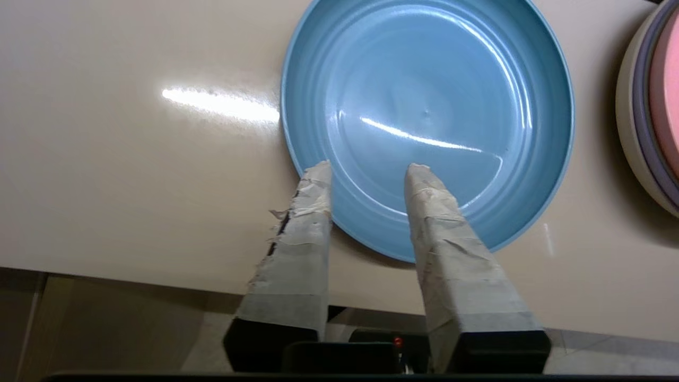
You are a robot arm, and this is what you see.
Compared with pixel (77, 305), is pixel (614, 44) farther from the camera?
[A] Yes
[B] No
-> [A] Yes
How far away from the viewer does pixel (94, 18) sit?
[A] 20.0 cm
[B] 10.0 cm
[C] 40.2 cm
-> [A] 20.0 cm
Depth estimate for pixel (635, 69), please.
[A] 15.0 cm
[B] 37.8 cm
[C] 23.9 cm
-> [C] 23.9 cm
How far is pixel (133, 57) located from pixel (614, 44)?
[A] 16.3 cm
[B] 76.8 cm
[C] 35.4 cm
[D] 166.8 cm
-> [C] 35.4 cm
